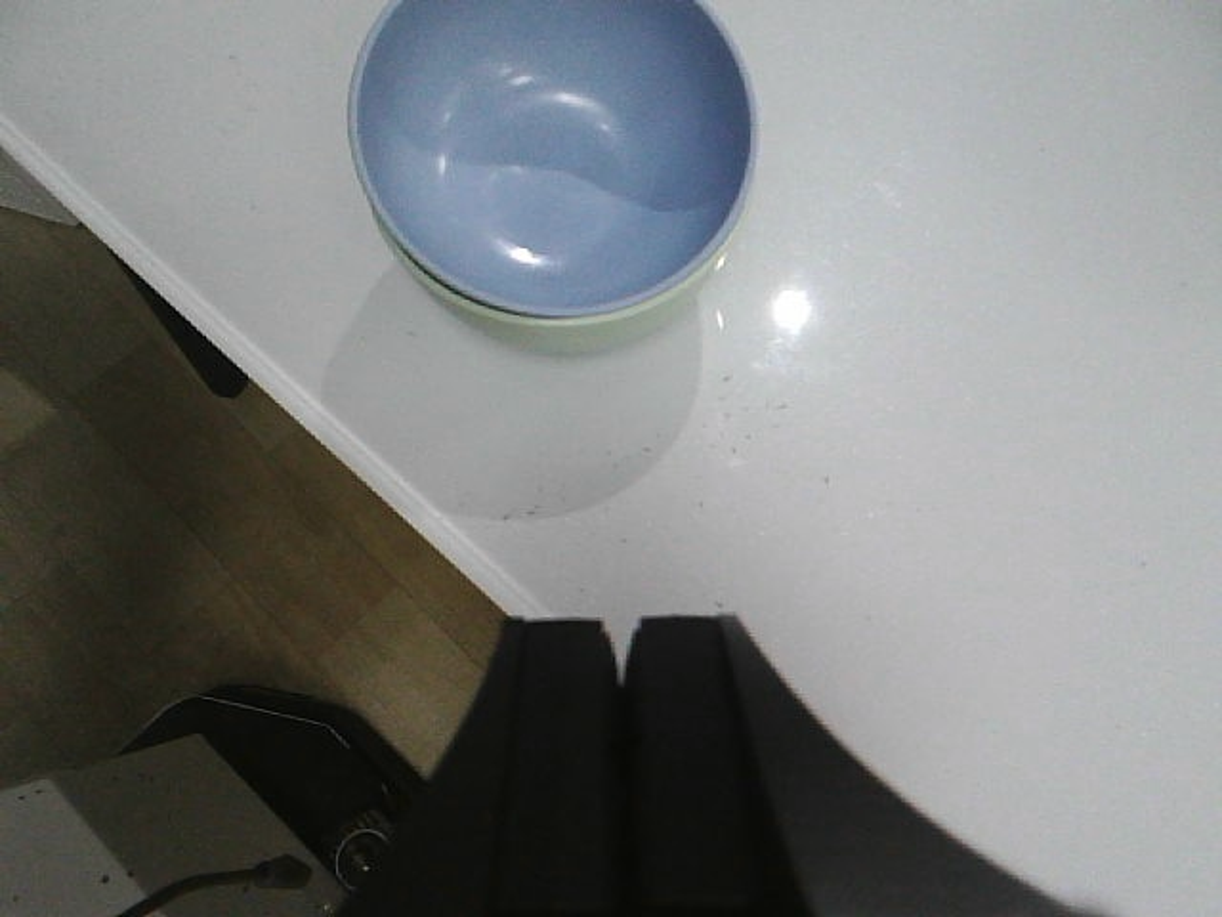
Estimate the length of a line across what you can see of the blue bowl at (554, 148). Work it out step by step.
Physical size ≈ 13.2 cm
Edge pixels: (356, 159), (751, 159)
Apparent size = 751 - 356 = 395 px
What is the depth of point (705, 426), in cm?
35.1
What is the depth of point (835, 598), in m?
0.33
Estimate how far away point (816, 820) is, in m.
0.08
